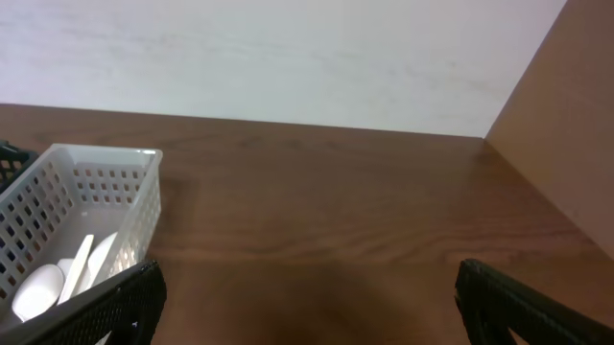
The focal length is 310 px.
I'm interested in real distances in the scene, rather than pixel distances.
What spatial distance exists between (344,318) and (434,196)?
0.28 metres

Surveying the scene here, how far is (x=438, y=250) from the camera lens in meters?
0.43

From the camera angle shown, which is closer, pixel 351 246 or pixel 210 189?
pixel 351 246

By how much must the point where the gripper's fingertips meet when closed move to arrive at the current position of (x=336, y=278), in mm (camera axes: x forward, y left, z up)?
(275, -38, -93)

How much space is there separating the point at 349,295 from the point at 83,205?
347mm

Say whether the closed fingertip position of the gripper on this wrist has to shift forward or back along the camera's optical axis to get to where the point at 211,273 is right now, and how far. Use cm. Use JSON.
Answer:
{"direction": "forward", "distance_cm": 25.7}

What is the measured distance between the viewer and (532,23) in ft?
1.90

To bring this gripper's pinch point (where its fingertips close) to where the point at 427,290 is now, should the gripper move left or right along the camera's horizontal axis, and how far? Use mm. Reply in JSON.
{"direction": "right", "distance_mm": 149}

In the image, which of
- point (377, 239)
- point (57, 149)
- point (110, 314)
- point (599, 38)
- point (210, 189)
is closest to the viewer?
point (110, 314)

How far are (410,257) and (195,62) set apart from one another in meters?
0.48

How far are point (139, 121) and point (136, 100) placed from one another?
4.3 cm

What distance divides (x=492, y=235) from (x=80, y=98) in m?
0.75

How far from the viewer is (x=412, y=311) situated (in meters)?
0.35

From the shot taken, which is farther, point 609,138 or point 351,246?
point 609,138

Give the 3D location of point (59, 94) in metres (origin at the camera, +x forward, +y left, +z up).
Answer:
(0.566, 0.450, 0.141)

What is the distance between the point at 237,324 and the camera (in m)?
0.31

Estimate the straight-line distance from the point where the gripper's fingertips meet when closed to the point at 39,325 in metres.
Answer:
0.06

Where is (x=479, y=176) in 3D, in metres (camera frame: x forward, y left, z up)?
(0.596, -0.337, -0.011)

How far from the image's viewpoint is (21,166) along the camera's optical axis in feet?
1.14

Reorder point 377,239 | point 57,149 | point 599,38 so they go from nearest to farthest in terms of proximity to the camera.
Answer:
point 57,149, point 377,239, point 599,38

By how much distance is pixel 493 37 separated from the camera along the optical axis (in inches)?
23.10

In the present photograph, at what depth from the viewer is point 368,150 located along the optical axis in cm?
61.3

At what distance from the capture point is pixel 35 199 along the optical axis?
1.067 feet

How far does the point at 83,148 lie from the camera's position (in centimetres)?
35.2

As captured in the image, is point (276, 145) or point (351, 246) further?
point (276, 145)

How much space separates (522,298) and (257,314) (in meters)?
0.30

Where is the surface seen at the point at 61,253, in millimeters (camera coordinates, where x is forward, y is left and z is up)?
(341, 268, -91)
